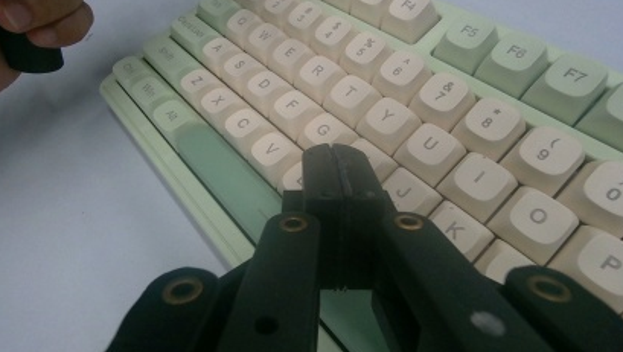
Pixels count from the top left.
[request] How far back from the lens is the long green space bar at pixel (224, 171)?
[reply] The long green space bar at pixel (224, 171) sits about 12.8 centimeters away.
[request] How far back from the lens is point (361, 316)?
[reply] Point (361, 316) sits about 9.2 centimeters away.
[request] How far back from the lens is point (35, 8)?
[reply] Point (35, 8) sits about 14.4 centimeters away.
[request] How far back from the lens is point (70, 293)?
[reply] Point (70, 293) sits about 14.4 centimeters away.
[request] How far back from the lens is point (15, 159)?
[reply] Point (15, 159) sits about 19.0 centimeters away.
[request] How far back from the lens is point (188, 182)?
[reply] Point (188, 182) sits about 13.5 centimeters away.
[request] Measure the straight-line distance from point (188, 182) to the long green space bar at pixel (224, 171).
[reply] The distance is about 1.8 centimeters.
